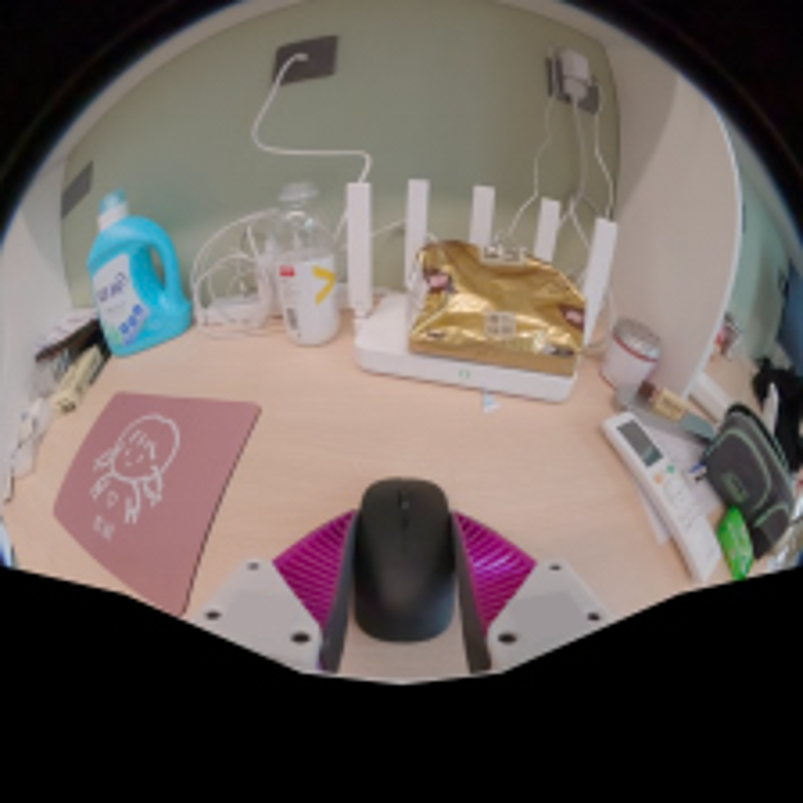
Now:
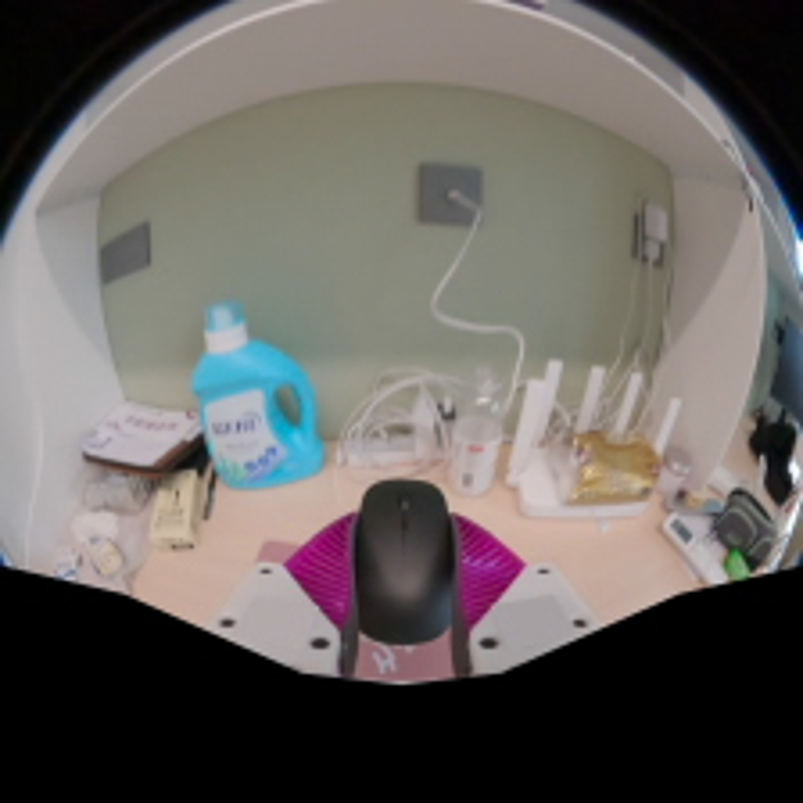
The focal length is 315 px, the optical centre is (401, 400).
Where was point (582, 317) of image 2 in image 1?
[477, 147]
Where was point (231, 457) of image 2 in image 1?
[111, 321]
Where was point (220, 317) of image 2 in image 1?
[109, 202]
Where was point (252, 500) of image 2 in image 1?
[125, 363]
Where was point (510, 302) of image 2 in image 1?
[373, 134]
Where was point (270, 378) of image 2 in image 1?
[135, 240]
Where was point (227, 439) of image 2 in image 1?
[107, 304]
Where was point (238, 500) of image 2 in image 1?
[120, 366]
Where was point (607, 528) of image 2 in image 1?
[497, 407]
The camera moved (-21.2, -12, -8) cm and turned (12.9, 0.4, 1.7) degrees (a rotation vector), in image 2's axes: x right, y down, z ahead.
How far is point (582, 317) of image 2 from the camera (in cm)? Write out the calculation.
Same point in image 1: (477, 147)
Lens distortion: too large to triangulate
Depth by eye ~ 44.9 cm
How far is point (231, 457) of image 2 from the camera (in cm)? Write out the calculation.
Same point in image 1: (111, 321)
Lens distortion: too large to triangulate
Depth by eye ~ 40.1 cm
